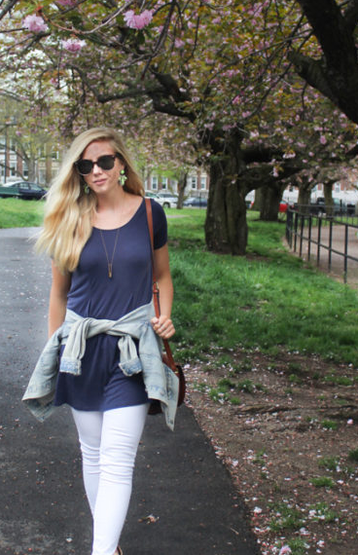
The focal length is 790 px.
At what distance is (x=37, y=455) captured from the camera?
4723 millimetres

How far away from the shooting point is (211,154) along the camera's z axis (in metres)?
16.9

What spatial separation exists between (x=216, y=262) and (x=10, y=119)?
29688 mm

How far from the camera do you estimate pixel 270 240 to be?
889 inches

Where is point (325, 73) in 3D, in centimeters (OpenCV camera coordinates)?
(116, -162, 620)

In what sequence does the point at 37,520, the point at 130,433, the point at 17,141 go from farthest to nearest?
1. the point at 17,141
2. the point at 37,520
3. the point at 130,433

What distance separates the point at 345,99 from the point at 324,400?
236 centimetres

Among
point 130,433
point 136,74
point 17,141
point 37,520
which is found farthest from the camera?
point 17,141

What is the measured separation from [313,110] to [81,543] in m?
11.4

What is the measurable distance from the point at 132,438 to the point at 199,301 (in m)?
7.37

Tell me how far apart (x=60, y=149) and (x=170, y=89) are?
30.6 ft

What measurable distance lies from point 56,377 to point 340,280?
1190cm

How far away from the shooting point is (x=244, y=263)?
50.7 feet

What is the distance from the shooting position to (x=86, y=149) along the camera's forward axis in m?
3.30

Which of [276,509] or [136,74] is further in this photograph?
[136,74]

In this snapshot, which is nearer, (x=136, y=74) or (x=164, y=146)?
(x=136, y=74)

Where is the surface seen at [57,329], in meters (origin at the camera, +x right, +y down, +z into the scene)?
(-0.51, 0.22, 3.29)

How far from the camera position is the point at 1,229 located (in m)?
23.3

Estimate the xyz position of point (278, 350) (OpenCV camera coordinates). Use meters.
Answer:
(1.02, 0.74, 8.21)

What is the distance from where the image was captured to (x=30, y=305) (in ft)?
32.4

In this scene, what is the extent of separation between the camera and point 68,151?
341 cm

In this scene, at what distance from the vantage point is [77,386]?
313 cm

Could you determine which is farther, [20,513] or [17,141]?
[17,141]
